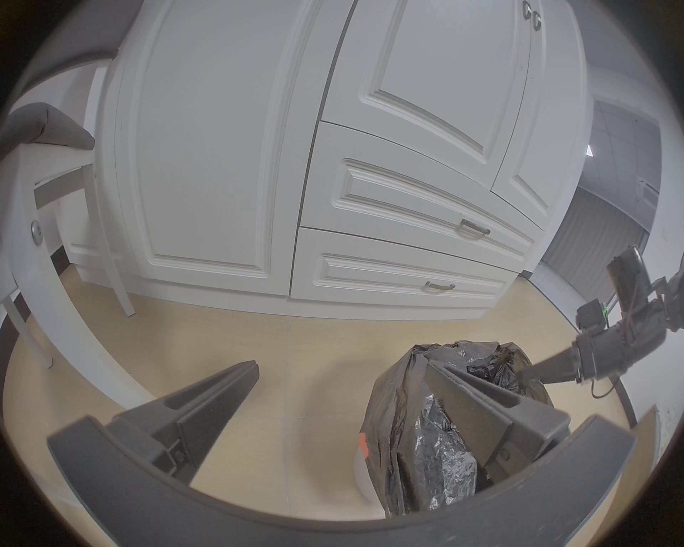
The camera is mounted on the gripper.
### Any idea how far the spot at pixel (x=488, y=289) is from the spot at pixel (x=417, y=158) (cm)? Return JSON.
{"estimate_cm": 54}

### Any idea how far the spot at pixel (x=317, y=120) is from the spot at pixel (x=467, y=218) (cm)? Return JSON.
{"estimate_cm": 37}

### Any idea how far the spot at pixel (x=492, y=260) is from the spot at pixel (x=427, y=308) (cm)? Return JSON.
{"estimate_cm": 25}

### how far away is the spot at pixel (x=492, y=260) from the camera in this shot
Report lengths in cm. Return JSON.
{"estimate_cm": 47}

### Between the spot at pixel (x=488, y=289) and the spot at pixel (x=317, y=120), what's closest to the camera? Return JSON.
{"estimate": "spot at pixel (x=317, y=120)"}

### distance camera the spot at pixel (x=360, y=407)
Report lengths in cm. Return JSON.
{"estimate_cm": 34}

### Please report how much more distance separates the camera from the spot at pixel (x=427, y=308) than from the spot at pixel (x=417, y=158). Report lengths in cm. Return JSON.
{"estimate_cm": 28}

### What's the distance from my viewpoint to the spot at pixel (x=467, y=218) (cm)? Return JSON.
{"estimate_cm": 37}

